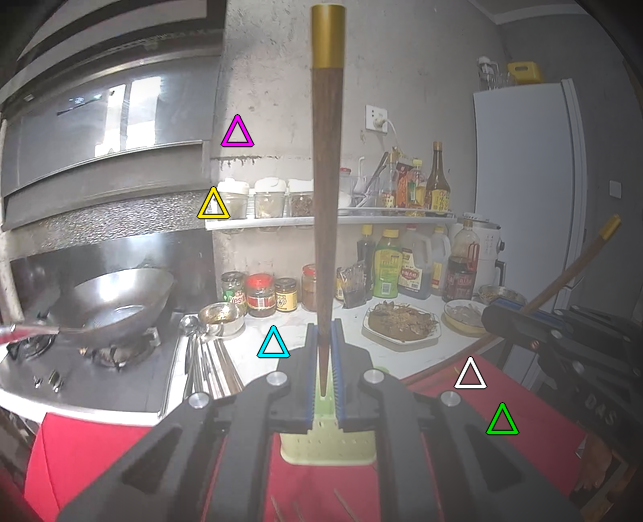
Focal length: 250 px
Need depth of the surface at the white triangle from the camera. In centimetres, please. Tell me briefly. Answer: It's about 44.3 centimeters away.
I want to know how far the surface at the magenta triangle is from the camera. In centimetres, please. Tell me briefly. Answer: Close to 58.7 centimeters.
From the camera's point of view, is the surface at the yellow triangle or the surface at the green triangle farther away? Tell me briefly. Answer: The surface at the yellow triangle is the more distant one.
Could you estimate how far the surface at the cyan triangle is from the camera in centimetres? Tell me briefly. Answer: The surface at the cyan triangle sits about 58.9 centimeters away.
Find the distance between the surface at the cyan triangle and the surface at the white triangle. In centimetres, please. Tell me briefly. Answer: Around 47.3 centimeters.
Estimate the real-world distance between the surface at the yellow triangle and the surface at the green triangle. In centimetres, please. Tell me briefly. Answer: Roughly 82.1 centimeters.
